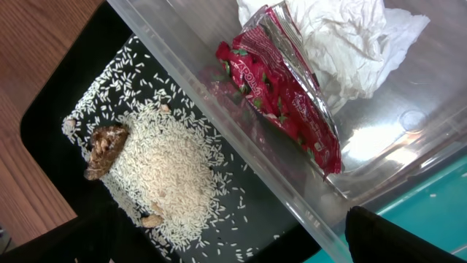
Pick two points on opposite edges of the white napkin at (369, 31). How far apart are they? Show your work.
Actual size ~ 7.4 cm
Edges: (308, 57), (410, 14)
Size in pixels = sqrt((410 - 308)**2 + (57 - 14)**2) = 111 px
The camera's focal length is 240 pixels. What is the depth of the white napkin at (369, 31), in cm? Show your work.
Distance from the camera = focal length * actual size / size in pixels = 240 * 7.4 / 111 = 16.0 cm
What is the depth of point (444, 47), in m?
0.176
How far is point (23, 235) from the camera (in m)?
0.318
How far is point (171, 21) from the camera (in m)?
0.215
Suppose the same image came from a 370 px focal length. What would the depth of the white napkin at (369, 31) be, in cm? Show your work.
Distance from the camera = focal length * actual size / size in pixels = 370 * 7.4 / 111 = 24.7 cm
